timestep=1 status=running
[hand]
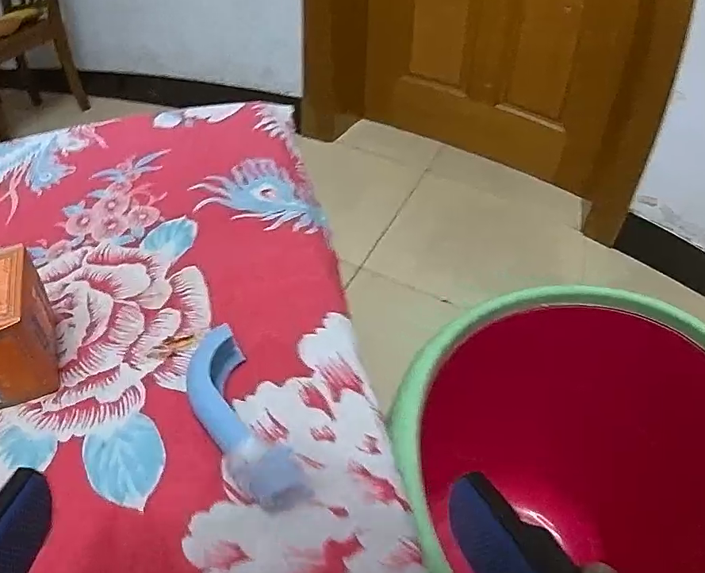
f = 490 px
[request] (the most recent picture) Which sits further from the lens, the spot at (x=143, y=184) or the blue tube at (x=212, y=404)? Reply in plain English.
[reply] The spot at (x=143, y=184) lies farther out.
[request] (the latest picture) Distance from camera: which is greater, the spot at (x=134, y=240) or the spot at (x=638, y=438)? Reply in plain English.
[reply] The spot at (x=638, y=438), it's more distant.
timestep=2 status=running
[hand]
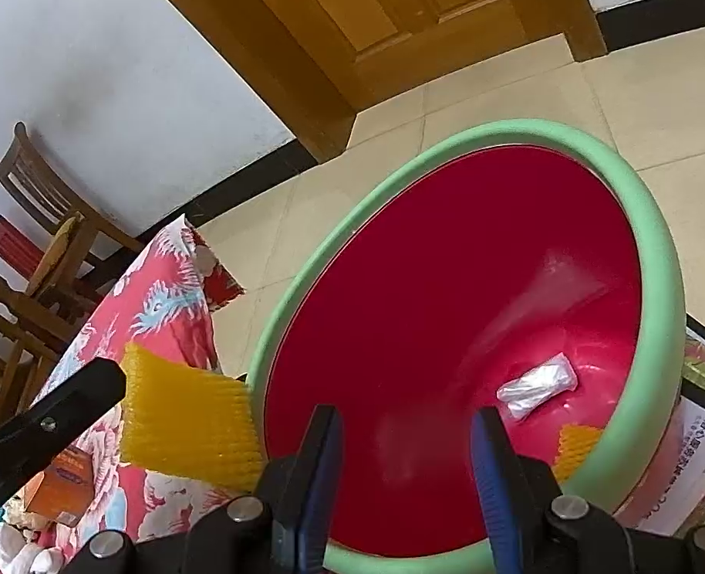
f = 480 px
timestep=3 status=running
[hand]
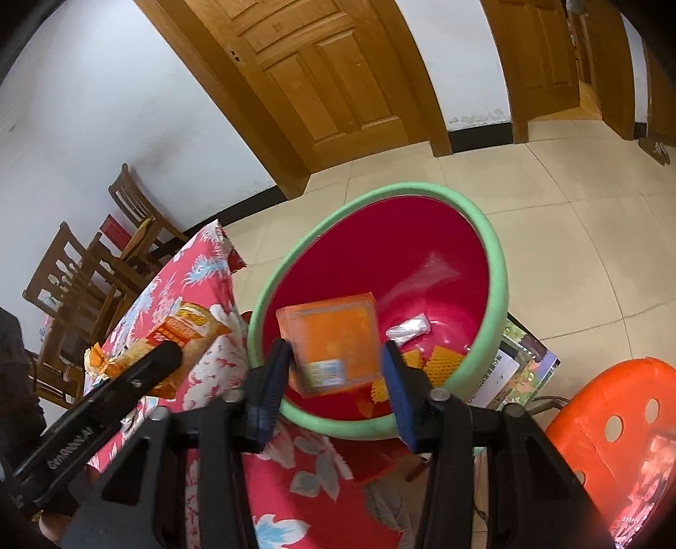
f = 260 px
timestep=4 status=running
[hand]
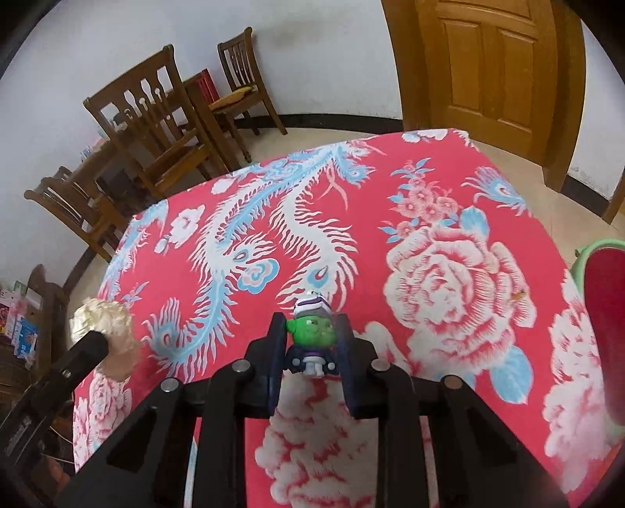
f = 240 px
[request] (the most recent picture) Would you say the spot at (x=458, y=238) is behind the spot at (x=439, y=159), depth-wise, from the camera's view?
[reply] No
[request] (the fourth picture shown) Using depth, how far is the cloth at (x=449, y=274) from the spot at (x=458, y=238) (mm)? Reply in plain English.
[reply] ~35 mm
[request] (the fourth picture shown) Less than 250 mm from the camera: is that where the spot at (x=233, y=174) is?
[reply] No
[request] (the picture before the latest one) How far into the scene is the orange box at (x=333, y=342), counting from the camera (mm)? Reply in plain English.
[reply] 119 mm or so.
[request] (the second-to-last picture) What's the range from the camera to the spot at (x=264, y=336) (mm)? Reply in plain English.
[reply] Maybe 258 mm.
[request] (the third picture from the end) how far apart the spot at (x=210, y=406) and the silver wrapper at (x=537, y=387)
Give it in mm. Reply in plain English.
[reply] I get 287 mm.
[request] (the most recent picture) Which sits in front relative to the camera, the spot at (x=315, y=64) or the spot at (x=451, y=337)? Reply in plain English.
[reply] Should be the spot at (x=451, y=337).
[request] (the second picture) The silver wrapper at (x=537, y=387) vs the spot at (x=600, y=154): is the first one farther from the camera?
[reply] Yes
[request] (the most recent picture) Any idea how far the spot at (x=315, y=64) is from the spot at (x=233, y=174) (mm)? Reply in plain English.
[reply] Looks like 1357 mm.
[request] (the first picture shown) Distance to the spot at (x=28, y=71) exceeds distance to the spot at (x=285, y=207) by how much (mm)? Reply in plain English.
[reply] Depth difference is 1354 mm.
